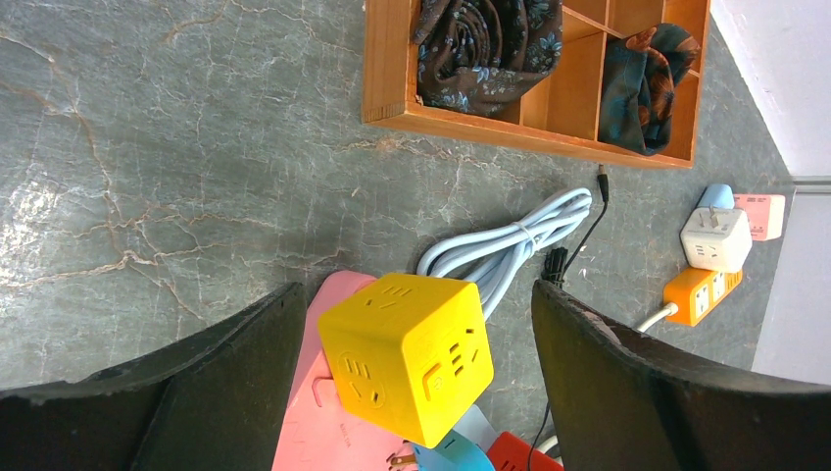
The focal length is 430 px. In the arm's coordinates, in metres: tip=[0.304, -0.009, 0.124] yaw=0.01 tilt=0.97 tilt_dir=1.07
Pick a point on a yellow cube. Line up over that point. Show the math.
Yellow cube: at (402, 334)
Spot straight below the gripper: (301, 256)
Gap right in the picture ≈ 0.009 m
Gap up in the picture ≈ -0.024 m
Picture right, in the arm's axes = (cos(yaw), sin(yaw)) = (cos(0.01), sin(0.01)) = (1.000, 0.010)
Picture up, in the arm's axes = (-sin(yaw), cos(yaw)) = (-0.010, 1.000)
Move = gap right * picture right + gap up * picture up = 0.009 * (1.000, 0.010) + (-0.024) * (-0.010, 1.000) = (0.009, -0.024) m
Goal = tip + move = (0.304, -0.009) + (0.009, -0.024) = (0.313, -0.033) m
Length of the move = sqrt(0.009^2 + (-0.024)^2) = 0.026 m
Lined up to begin with (within 0.02 m)? 0.026 >= 0.02, so no
